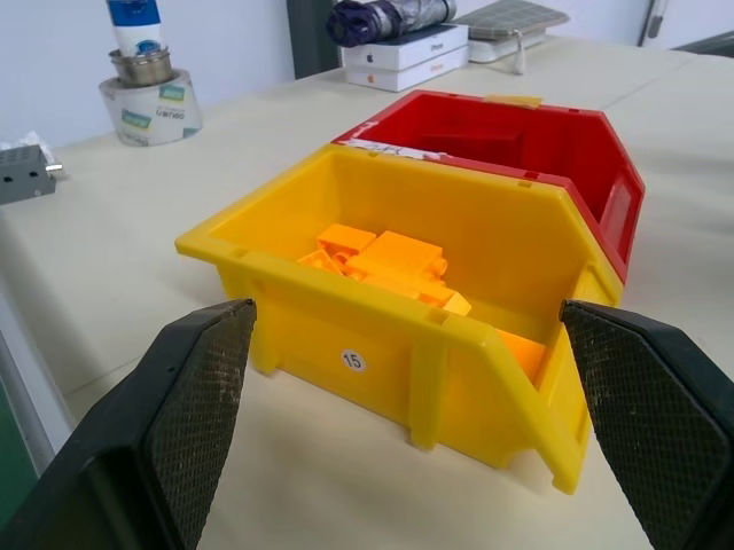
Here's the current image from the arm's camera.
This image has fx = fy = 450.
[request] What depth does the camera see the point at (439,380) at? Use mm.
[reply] 161 mm
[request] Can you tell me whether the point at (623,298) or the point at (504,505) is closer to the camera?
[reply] the point at (504,505)
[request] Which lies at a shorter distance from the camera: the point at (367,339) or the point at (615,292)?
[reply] the point at (367,339)
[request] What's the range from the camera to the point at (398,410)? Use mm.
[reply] 196 mm
